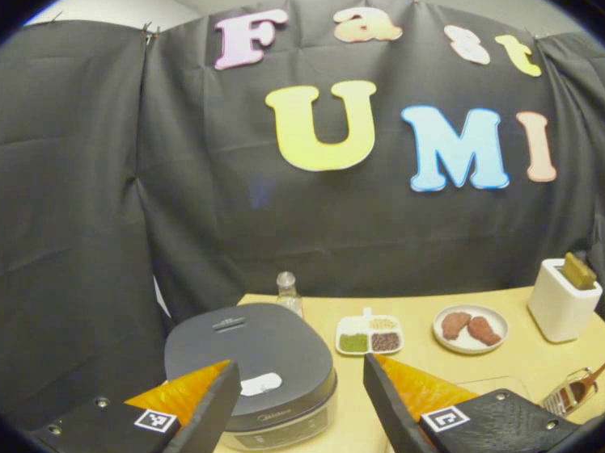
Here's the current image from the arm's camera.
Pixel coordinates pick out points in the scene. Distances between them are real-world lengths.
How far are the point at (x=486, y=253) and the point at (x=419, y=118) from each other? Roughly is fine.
Approx. 57 cm.

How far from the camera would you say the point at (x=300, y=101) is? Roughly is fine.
Approx. 75 cm.

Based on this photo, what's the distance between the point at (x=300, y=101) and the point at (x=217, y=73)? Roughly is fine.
Approx. 36 cm.

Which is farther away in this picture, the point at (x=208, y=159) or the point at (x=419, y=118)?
The point at (x=208, y=159).

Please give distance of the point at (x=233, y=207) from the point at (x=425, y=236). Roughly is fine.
Approx. 65 cm.

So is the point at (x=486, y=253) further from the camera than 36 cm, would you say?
Yes.

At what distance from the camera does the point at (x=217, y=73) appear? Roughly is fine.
Approx. 77 cm.

